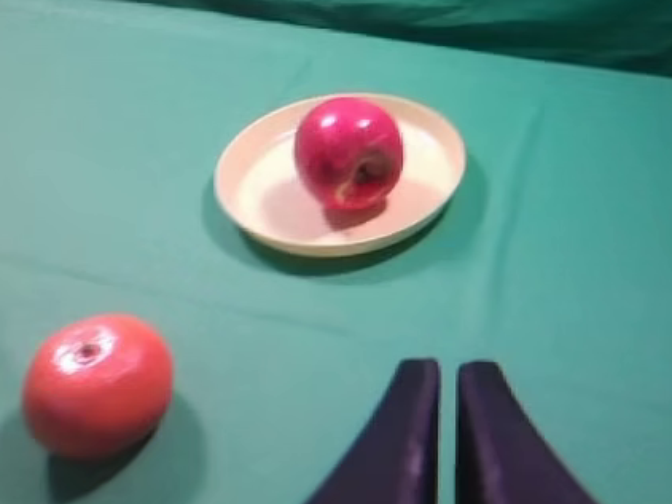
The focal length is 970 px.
| camera-nearest of the plate and the apple | apple |
| width across the apple (cm) | 7 |
